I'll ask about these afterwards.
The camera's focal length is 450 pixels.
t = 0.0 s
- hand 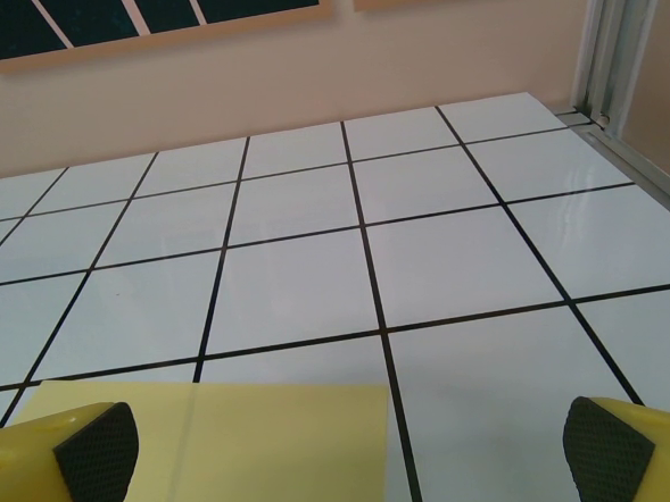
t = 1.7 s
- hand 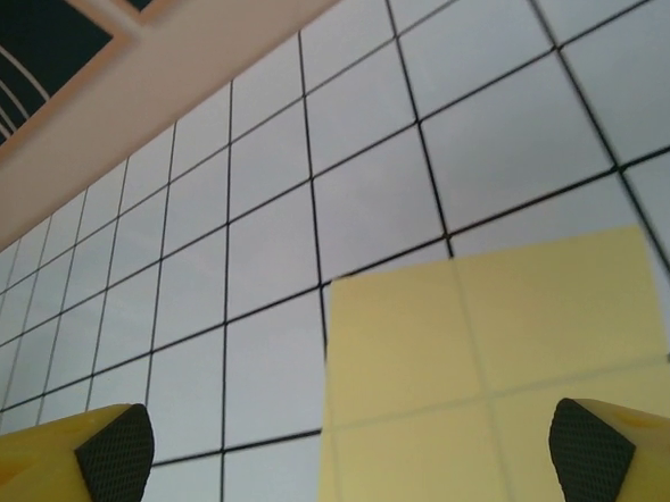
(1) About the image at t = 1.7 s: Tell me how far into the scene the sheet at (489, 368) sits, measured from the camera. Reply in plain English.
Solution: 23.9 centimetres or so.
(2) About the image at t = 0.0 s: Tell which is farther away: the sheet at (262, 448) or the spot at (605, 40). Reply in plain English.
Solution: It's the spot at (605, 40).
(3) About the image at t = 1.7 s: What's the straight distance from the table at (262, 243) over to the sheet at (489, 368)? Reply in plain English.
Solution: About 21.7 centimetres.
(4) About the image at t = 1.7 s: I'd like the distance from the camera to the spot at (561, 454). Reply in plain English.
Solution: The camera is 8.7 centimetres from the spot at (561, 454).
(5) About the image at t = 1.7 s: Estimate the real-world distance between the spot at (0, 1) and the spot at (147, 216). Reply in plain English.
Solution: My estimate is 23.8 centimetres.
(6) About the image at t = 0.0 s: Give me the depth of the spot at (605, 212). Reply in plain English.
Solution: The depth is 29.1 centimetres.
